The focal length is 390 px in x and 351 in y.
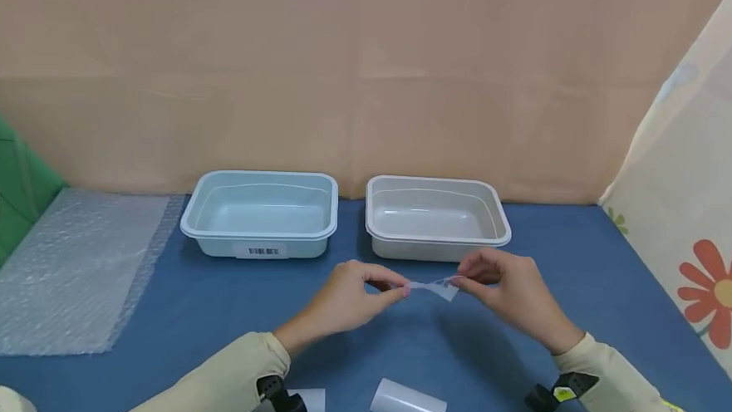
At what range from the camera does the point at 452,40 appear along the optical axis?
0.538 meters

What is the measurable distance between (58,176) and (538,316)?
79.9cm

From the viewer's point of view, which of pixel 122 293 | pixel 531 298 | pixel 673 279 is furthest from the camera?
pixel 673 279

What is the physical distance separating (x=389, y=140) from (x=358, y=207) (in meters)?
0.172

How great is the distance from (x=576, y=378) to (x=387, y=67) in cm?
47.5

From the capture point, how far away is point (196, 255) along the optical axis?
0.620 metres

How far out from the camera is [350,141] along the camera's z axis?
646 millimetres

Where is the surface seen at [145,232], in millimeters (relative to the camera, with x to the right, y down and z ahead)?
(-360, 48, 650)

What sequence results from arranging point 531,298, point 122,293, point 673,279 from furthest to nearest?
1. point 673,279
2. point 122,293
3. point 531,298

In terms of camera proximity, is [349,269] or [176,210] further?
[176,210]

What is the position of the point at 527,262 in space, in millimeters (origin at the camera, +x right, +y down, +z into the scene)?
(181, 70, 442)

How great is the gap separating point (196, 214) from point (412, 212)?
14.10 inches

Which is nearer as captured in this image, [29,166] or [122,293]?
[122,293]

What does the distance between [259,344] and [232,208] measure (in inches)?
12.10

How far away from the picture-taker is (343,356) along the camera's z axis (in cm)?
50.8

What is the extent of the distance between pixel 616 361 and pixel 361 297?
0.255m

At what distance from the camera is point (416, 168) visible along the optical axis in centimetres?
68.5

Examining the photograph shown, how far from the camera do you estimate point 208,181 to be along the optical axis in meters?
0.639

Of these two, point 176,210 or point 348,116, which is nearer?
point 348,116

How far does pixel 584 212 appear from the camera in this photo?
795 millimetres

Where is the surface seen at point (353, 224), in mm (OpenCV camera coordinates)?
(-23, 38, 720)

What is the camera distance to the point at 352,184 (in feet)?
2.394

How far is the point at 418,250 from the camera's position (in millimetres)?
603
